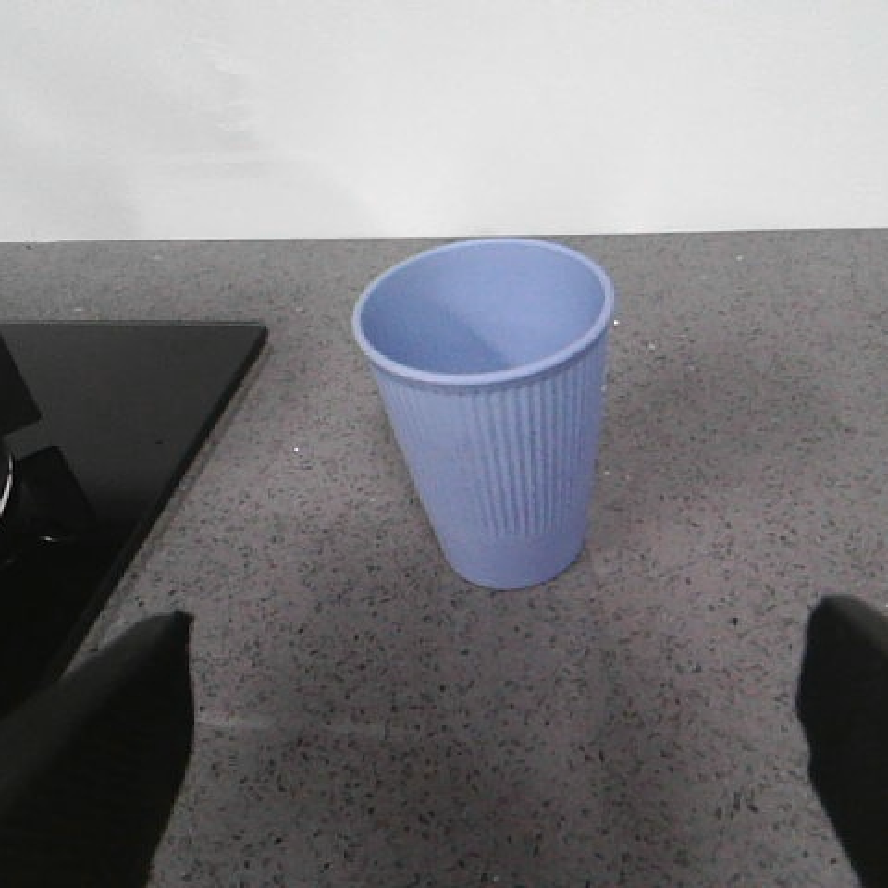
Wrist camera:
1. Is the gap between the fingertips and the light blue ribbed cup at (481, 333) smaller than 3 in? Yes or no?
no
